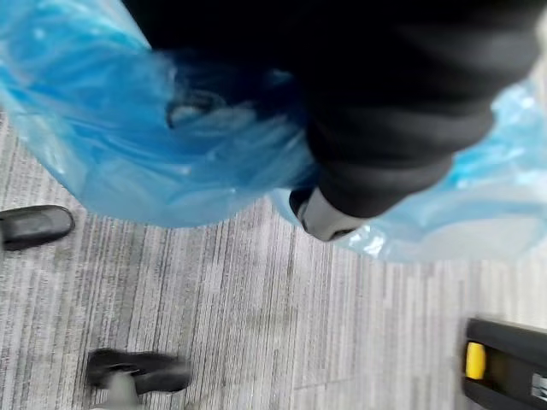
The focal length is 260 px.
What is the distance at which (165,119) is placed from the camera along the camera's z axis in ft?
0.25

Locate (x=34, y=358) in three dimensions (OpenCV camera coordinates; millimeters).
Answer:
(-433, 257, 444)

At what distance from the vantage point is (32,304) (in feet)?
1.47

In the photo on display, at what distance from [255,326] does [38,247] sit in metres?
0.46

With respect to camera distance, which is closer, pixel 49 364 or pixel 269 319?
pixel 49 364

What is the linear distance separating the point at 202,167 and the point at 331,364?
31.52 inches

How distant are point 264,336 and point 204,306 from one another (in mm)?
174

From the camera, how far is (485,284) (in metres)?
1.17

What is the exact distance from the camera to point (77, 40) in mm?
56

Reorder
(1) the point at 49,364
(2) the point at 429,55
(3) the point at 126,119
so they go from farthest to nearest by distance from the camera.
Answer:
(1) the point at 49,364, (3) the point at 126,119, (2) the point at 429,55

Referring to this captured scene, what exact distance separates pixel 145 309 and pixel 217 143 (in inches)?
21.91

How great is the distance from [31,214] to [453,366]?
1.37m

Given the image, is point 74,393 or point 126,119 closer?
point 126,119

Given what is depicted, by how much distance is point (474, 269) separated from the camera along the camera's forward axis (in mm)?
1132

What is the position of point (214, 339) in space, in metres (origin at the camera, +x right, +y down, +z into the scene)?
(-0.153, 0.291, 0.587)

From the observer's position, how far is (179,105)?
74 mm

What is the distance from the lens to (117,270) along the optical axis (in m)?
0.51

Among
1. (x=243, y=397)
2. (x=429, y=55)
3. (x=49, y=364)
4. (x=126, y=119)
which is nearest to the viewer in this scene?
(x=429, y=55)

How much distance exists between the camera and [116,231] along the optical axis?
50.8cm

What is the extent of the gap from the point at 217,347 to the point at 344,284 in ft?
1.29

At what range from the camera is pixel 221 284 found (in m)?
0.60

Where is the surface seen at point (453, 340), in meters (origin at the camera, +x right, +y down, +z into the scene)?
(0.671, 0.508, 1.021)

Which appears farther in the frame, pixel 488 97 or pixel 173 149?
pixel 173 149
